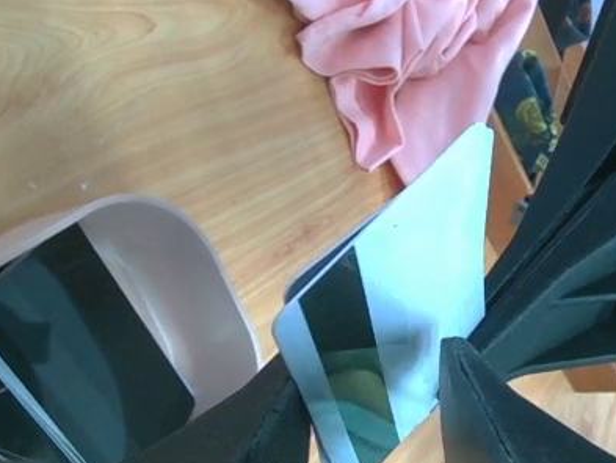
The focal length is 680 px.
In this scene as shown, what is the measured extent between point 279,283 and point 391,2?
0.555 ft

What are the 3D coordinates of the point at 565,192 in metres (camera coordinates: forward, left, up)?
(0.177, -0.070, 0.011)

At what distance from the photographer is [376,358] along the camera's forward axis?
0.133m

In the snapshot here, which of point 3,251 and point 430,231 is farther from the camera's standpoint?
point 3,251

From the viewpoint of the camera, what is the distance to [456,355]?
121 millimetres

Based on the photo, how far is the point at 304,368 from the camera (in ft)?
0.371

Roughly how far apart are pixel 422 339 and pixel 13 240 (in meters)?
0.120

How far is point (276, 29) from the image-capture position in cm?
35.8

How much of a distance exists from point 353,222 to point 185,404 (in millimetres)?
162

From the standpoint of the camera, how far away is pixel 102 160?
26.5 cm

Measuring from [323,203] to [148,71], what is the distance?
11.9cm

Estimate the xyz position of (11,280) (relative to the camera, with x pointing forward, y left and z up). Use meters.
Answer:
(0.206, 0.085, -0.014)

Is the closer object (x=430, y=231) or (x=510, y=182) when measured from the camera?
(x=430, y=231)

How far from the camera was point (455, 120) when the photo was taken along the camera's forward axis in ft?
1.395

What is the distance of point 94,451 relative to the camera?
218mm

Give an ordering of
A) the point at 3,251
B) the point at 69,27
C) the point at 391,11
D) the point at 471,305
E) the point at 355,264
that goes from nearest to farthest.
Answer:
the point at 355,264
the point at 471,305
the point at 3,251
the point at 69,27
the point at 391,11

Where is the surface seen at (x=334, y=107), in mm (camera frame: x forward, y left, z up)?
(388, -16, 70)

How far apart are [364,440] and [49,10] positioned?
0.656ft

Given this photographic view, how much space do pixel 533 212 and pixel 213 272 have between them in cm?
11.6

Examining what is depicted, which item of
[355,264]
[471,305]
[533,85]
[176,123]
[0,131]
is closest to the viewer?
[355,264]

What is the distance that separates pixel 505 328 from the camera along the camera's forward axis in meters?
0.166

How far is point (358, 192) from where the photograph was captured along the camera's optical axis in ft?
1.292

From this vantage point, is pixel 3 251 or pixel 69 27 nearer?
pixel 3 251
